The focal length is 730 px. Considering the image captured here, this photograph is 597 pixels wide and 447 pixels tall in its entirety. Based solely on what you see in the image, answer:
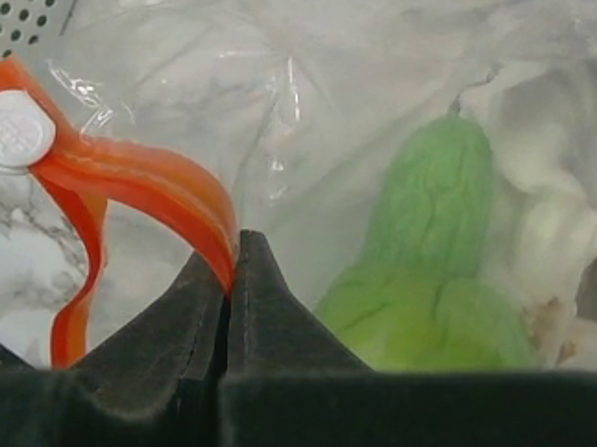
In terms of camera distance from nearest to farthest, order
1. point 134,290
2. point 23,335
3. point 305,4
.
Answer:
point 305,4, point 134,290, point 23,335

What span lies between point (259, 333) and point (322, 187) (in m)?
0.298

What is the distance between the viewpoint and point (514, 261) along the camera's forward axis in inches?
11.08

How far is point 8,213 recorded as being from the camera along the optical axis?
0.522 m

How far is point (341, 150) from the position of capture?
1.268ft

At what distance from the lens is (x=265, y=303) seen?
10.4cm

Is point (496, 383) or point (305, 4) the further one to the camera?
point (305, 4)

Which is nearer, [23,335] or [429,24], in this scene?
[429,24]

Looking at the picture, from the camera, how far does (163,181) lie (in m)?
0.120

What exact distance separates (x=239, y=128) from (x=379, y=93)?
8.4cm

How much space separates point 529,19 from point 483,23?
0.023 metres

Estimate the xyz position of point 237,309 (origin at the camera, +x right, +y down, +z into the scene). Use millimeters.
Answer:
(-9, 12, 103)

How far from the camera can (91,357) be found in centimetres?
8.6

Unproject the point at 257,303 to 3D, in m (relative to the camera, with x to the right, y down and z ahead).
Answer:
(-0.006, 0.011, 0.104)

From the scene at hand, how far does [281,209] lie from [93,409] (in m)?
0.353

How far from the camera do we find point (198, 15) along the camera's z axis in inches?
17.21

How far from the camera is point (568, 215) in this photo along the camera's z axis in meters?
0.272

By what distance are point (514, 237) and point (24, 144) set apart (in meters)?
0.205

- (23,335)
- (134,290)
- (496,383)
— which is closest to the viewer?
(496,383)

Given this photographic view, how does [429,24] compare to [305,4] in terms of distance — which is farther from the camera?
[305,4]

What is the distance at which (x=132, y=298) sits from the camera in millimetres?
455

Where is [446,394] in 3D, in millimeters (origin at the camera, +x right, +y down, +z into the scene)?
(7, 8, 34)

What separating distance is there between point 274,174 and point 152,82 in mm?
108
